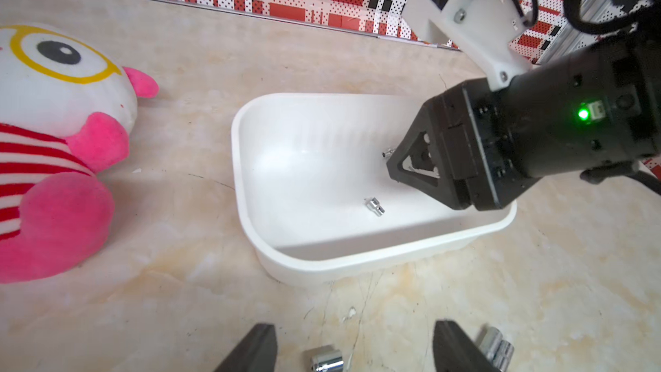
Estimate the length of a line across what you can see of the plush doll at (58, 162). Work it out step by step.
Actual size ≈ 16.1 cm
Edge pixels: (58, 32), (58, 273)
Size in the image = 273 - 32 = 241 px
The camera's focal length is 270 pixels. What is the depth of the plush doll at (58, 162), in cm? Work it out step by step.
Depth = focal length · actual size / size in the image = 270 · 16.1 / 241 = 18.0 cm
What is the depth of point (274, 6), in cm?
52.9
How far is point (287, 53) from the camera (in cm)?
42.9
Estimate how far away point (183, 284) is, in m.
0.20
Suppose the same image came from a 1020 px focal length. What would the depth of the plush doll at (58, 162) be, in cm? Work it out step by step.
Depth = focal length · actual size / size in the image = 1020 · 16.1 / 241 = 68.1 cm
